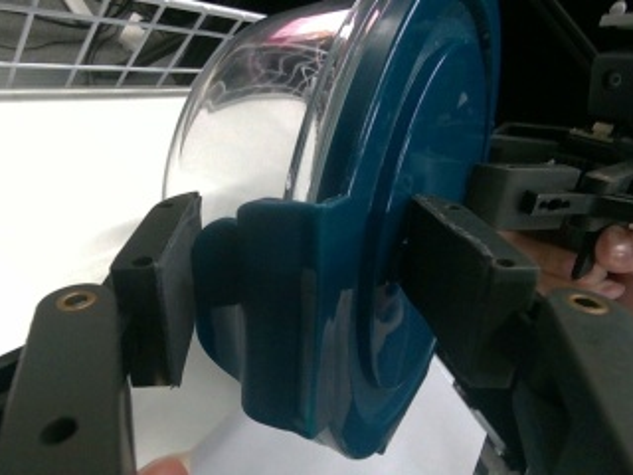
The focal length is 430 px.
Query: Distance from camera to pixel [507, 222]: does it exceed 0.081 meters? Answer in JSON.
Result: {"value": true}
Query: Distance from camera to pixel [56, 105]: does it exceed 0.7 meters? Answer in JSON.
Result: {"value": false}
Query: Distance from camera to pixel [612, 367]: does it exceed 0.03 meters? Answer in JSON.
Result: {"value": true}
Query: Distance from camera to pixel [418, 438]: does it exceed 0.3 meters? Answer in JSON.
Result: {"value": true}
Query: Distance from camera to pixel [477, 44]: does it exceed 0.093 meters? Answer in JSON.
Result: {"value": true}
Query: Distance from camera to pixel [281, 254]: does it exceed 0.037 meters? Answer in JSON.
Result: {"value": true}
